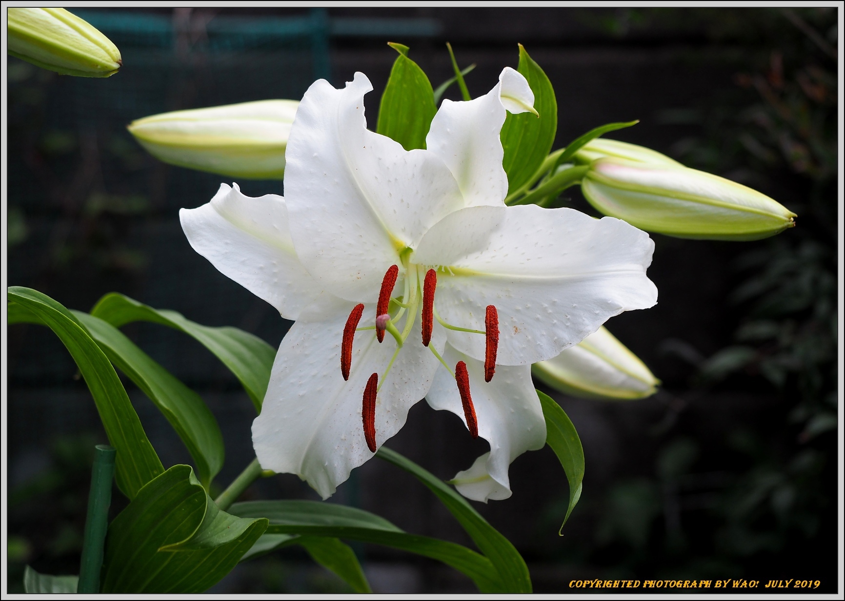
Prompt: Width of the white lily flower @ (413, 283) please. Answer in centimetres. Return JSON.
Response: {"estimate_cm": 17.9}

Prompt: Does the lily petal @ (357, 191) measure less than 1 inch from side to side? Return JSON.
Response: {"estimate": false}

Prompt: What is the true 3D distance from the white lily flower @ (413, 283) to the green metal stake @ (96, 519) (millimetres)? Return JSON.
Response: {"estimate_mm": 166}

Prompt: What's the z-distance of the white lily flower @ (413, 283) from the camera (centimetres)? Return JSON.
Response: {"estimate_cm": 38.0}

